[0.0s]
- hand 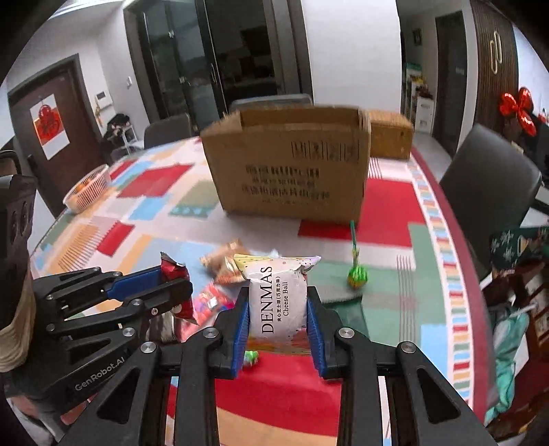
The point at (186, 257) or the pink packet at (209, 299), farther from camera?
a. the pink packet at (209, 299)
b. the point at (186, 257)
b
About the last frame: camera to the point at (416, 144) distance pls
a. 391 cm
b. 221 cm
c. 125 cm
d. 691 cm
b
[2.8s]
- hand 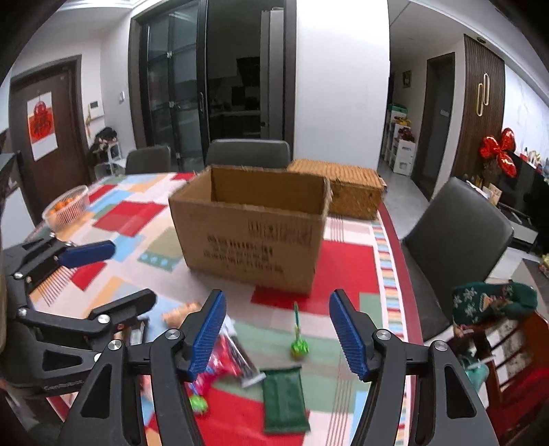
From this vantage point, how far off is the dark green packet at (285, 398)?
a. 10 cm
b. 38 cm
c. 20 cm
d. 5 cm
c
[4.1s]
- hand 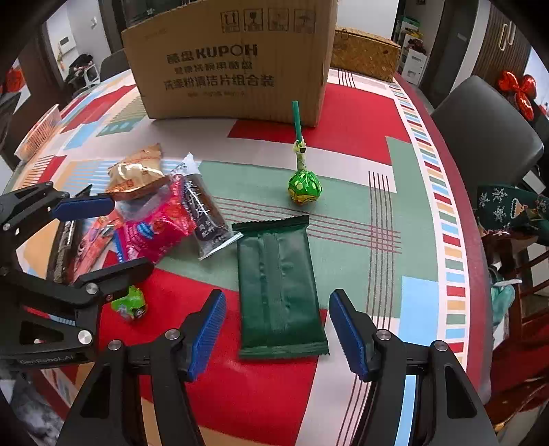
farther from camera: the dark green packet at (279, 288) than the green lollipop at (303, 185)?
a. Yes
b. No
b
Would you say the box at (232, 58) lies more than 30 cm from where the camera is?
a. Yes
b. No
b
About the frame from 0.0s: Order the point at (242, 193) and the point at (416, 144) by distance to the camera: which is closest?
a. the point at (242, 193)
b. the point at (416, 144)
a
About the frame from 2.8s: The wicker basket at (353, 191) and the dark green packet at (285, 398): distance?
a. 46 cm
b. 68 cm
a
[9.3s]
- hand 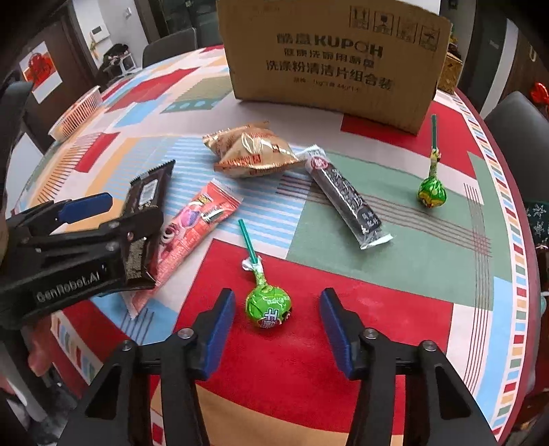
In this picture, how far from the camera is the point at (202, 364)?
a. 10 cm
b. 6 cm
b
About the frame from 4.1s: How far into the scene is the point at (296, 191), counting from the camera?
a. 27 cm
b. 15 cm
b
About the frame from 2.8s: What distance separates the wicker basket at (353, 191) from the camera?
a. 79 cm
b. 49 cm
b
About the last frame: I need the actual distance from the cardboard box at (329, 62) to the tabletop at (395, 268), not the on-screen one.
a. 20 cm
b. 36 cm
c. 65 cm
a
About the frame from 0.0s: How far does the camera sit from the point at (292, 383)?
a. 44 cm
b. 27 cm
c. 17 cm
c
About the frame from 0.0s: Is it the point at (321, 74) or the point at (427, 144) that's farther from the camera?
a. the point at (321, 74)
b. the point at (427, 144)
b
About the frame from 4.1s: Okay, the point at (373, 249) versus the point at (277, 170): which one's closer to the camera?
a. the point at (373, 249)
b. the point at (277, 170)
a
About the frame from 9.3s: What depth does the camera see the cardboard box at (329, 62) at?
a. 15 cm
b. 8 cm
a
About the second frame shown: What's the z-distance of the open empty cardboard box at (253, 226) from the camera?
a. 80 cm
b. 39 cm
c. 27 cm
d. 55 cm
c
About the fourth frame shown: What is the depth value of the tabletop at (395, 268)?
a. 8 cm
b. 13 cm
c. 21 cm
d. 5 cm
b
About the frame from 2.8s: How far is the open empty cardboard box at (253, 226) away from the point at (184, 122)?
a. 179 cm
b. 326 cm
a
